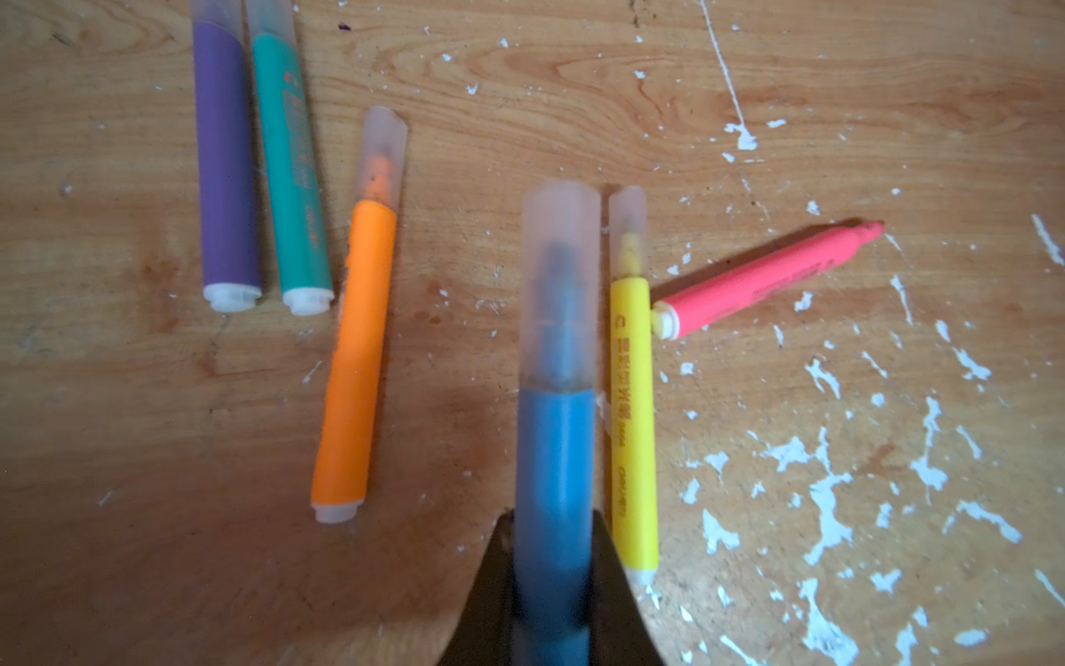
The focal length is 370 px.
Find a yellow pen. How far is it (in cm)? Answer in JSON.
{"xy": [634, 495], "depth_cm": 12.8}
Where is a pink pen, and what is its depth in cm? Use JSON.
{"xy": [715, 299], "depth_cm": 14.7}
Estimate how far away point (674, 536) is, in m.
0.14
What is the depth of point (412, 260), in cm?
14.4
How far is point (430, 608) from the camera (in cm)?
12.3
